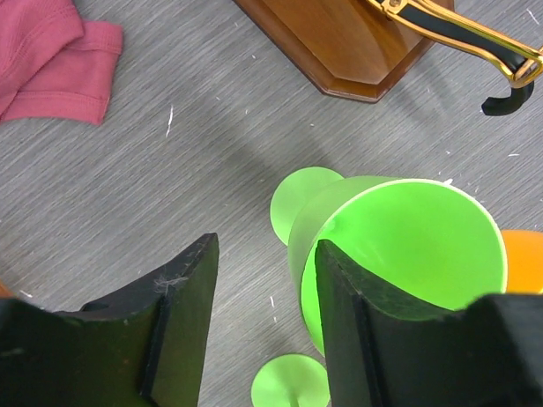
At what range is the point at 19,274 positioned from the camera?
11.04 inches

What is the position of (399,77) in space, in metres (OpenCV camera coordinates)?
(0.102, -0.100, 0.273)

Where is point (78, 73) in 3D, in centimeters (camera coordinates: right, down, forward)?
(-14.2, -9.5, 25.0)

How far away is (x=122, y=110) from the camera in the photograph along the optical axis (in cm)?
26.8

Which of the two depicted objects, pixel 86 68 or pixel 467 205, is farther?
pixel 86 68

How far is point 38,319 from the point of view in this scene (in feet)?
0.128

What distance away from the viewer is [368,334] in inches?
2.76

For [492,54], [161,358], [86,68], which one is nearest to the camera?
[161,358]

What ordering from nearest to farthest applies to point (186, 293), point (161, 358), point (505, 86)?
1. point (161, 358)
2. point (186, 293)
3. point (505, 86)

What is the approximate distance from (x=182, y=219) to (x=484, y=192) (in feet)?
0.871

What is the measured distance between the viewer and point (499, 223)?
1.024ft

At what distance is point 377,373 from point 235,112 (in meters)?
0.240

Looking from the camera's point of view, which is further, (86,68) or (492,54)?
(86,68)

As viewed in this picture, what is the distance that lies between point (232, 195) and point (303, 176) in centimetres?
6.1

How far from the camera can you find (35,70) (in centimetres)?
24.4

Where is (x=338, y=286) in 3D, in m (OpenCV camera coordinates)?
(0.019, 0.024, 0.099)

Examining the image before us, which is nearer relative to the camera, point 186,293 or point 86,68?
point 186,293

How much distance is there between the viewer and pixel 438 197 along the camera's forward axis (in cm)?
14.5

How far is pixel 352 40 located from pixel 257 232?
16.8 cm

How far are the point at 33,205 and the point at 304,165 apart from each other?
22.1 centimetres

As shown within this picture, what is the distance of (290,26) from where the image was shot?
10.07 inches

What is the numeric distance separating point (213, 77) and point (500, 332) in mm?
269

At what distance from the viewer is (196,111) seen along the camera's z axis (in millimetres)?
273
